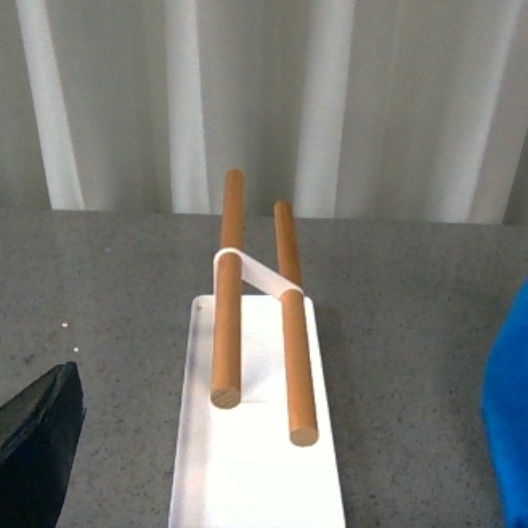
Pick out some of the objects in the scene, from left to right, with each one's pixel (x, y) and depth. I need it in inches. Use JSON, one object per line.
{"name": "brown wooden stick", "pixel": [225, 389], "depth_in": 11.7}
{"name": "white strap", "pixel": [255, 273], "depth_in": 16.0}
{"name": "brown wooden stick", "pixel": [304, 430], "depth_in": 12.3}

